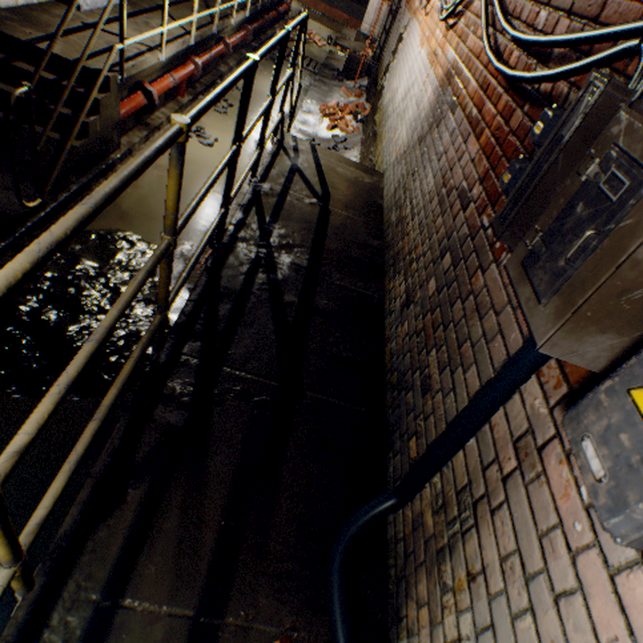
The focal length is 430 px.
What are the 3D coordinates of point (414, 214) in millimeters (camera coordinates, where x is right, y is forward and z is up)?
(769, 3503, 846)

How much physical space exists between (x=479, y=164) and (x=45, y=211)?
401 cm

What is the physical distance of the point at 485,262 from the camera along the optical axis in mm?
1964

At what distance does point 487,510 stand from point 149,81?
286 inches

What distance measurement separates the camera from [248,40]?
35.7 feet

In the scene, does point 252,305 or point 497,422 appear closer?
point 497,422

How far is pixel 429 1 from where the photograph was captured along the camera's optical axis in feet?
19.0

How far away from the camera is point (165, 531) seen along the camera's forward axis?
175cm

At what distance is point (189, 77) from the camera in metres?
7.57

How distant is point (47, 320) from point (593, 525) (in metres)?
3.75

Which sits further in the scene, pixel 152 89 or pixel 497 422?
pixel 152 89

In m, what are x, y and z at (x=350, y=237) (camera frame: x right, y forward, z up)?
(0.30, 4.17, 0.78)

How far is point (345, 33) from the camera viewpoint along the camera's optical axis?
1823 cm

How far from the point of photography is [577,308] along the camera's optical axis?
0.90m

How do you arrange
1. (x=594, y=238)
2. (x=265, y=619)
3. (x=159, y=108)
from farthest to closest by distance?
(x=159, y=108)
(x=265, y=619)
(x=594, y=238)

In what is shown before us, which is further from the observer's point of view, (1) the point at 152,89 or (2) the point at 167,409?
(1) the point at 152,89

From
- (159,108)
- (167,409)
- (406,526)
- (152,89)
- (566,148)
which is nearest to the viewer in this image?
(566,148)

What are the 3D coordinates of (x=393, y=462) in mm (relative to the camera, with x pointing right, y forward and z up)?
(401, 2262, -783)

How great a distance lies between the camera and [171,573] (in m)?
1.65

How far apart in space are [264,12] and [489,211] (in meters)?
13.5

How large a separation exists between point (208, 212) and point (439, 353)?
4202 mm

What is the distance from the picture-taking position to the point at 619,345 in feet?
3.12

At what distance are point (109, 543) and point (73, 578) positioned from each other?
15 cm
